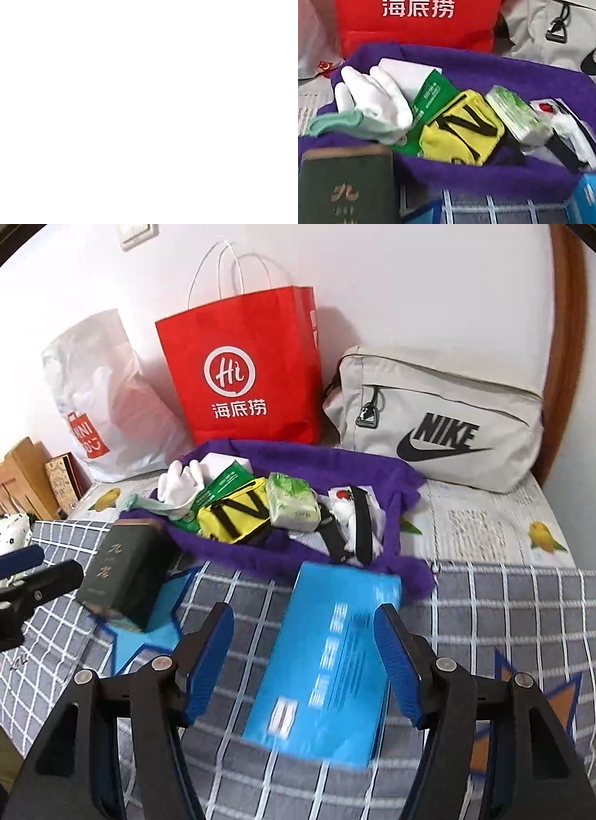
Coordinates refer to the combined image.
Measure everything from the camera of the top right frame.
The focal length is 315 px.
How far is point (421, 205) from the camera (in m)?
0.30
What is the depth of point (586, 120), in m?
0.39
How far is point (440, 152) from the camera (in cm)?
31.0
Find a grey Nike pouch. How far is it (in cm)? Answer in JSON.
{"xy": [594, 31], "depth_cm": 39.8}
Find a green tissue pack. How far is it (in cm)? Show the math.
Position in the image: (515, 112)
Edges: (489, 91), (545, 143)
Size in pixels = sqrt((545 - 489)**2 + (143 - 91)**2) = 76 px
Real size ~ 8.8 cm
Depth = focal length * real size / size in pixels = 315 * 8.8 / 76 = 36.5 cm
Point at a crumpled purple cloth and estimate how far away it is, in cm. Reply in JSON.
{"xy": [492, 179], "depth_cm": 29.4}
